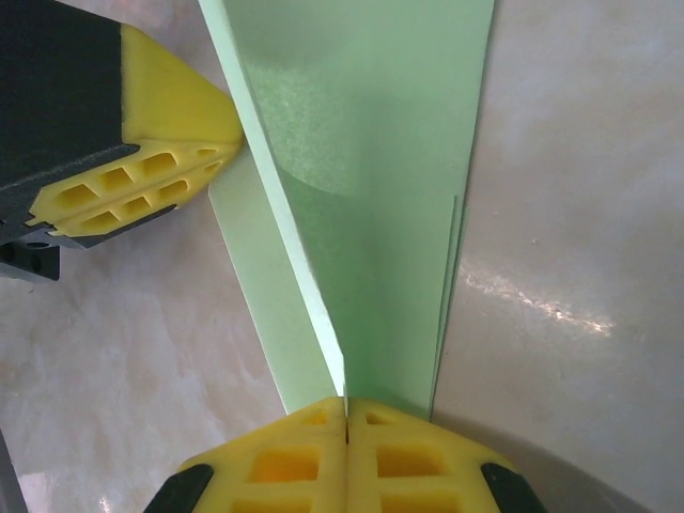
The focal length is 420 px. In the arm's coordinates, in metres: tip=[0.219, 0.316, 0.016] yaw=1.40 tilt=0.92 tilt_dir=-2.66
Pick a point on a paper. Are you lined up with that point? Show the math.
Paper: at (374, 214)
Spot straight below the gripper: (364, 416)
Offset right in the picture: about 0.005 m
Offset up in the picture: about 0.049 m
Picture right, in the arm's axes = (cos(yaw), sin(yaw)) = (cos(1.40), sin(1.40)) = (0.170, 0.985)
Picture up, in the arm's axes = (-sin(yaw), cos(yaw)) = (-0.985, 0.170)
Move = offset right * picture right + offset up * picture up = 0.005 * (0.170, 0.985) + 0.049 * (-0.985, 0.170) = (-0.047, 0.013) m
New position = tip + move = (0.219, 0.316) + (-0.047, 0.013) = (0.172, 0.329) m
Length of the move = sqrt((-0.047)^2 + 0.013^2) = 0.049 m
Lined up (within 0.02 m)? 0.049 >= 0.02, so no
